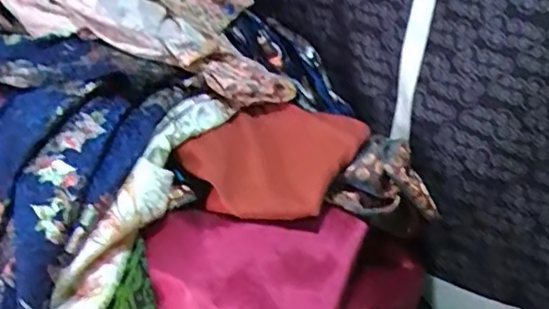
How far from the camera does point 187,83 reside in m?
0.726

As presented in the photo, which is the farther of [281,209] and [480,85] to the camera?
[480,85]

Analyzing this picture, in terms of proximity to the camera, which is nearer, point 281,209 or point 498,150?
point 281,209

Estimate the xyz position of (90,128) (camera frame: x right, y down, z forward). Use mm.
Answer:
(-192, -27, 613)

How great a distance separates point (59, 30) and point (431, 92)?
508 mm

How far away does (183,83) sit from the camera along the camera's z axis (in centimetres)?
72.5

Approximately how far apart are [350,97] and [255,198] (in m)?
0.366

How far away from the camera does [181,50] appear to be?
716 mm

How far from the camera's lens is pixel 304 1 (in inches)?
41.56

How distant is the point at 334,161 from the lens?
0.730 m

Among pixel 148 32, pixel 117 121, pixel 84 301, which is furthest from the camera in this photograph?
pixel 148 32

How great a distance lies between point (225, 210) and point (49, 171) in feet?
0.621

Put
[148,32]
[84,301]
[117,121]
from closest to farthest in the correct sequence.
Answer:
[84,301] < [117,121] < [148,32]

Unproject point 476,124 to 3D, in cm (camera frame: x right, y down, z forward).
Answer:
(27.3, -4.0, 79.3)

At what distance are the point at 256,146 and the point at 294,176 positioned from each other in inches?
2.55

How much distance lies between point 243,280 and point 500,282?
426 mm

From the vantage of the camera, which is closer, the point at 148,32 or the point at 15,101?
the point at 15,101

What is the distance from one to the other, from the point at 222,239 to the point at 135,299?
0.393ft

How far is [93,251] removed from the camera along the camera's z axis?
1.846ft

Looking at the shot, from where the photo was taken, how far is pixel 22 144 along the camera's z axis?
589 millimetres

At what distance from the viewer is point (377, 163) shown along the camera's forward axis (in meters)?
0.758

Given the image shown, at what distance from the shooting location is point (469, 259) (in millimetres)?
853

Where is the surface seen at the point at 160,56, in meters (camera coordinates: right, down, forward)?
(-0.140, -0.120, 0.723)
